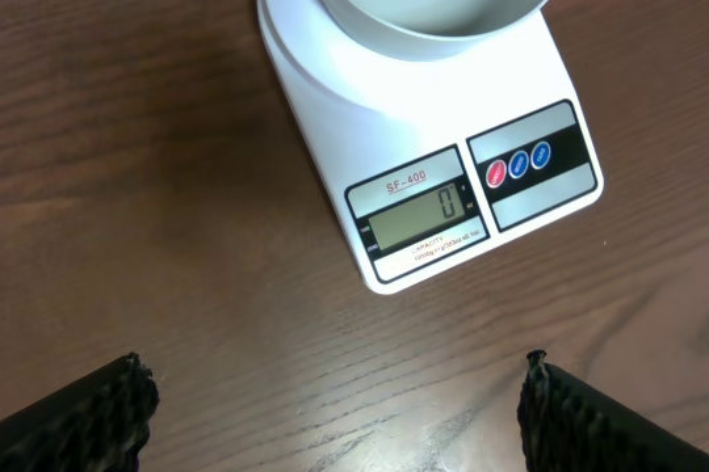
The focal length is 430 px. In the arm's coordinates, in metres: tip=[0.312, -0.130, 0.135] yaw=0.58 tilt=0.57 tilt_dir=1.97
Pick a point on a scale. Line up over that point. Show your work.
Scale: at (449, 138)
Spot straight below the gripper: (308, 323)
Error right in the picture ≈ 0.074 m
Error up in the picture ≈ 0.101 m
Picture right, in the arm's axes = (cos(yaw), sin(yaw)) = (cos(0.58), sin(0.58)) = (0.836, 0.548)
Picture up, in the arm's axes = (-sin(yaw), cos(yaw)) = (-0.548, 0.836)
Move = error right × picture right + error up × picture up = 0.074 × (0.836, 0.548) + 0.101 × (-0.548, 0.836) = (0.007, 0.125) m
Target = tip + move = (0.312, -0.130) + (0.007, 0.125) = (0.319, -0.005) m
Length of the move = √(0.007² + 0.125²) = 0.125 m
Lined up to begin with (within 0.02 m)? 0.125 ≥ 0.02, so no
